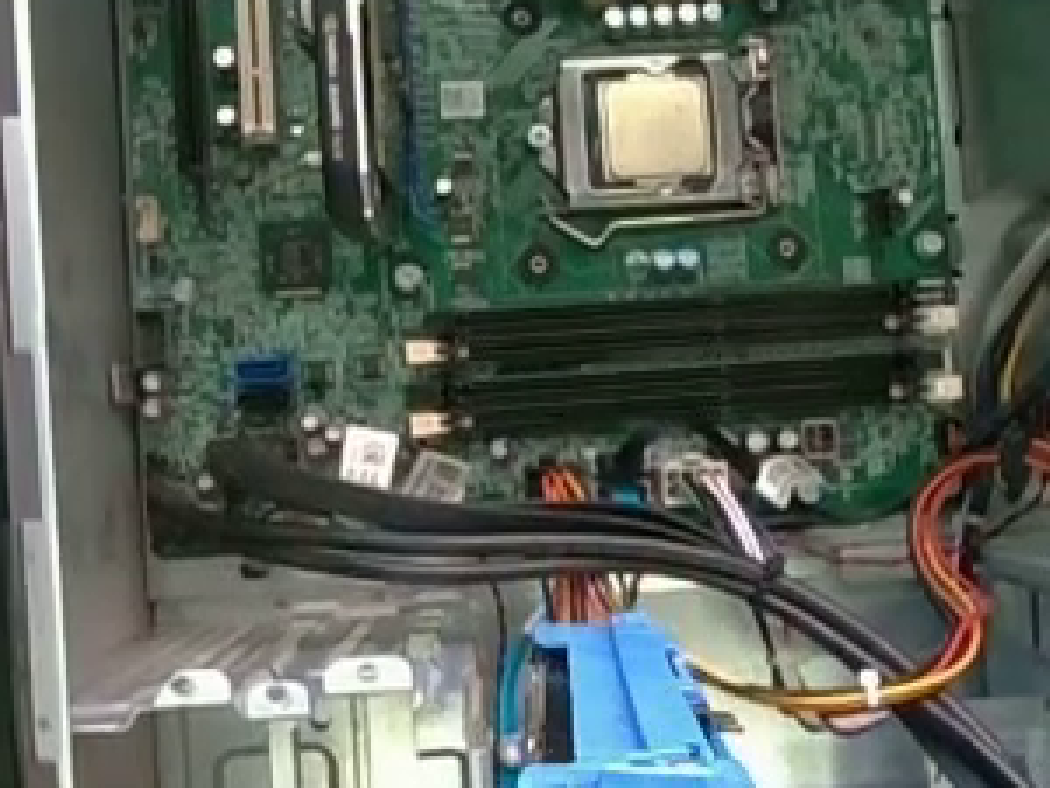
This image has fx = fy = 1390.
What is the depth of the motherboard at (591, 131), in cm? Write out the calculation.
True span ≈ 24.5 cm
Opposite edges: (126, 120), (942, 140)
Span in pixels = √((942 − 126)² + (140 − 120)²) = 816 px
Distance from the camera = focal length × true span / span in pixels = 1390 × 24.5 / 816 = 41.7 cm
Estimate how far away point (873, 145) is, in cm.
42.1
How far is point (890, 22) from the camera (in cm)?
42.2
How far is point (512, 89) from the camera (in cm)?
41.6
